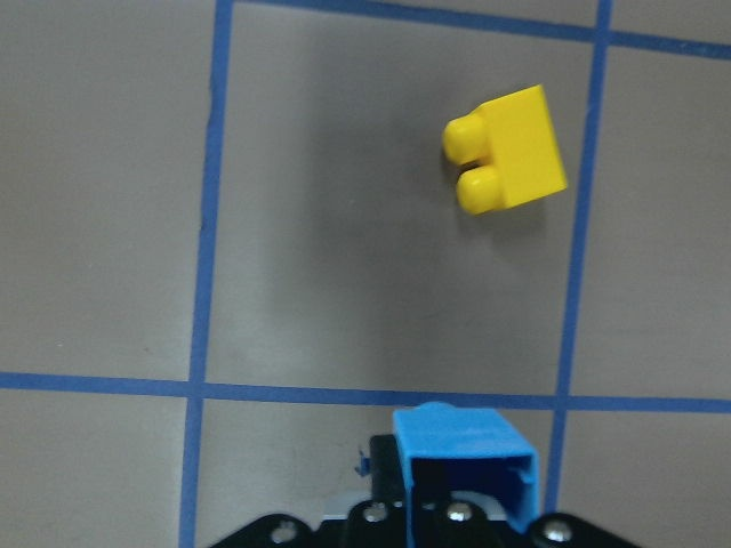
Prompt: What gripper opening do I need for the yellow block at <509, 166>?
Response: 6 centimetres.

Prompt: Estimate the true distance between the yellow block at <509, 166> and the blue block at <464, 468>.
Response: 22 centimetres.

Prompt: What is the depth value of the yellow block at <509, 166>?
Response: 31 centimetres.

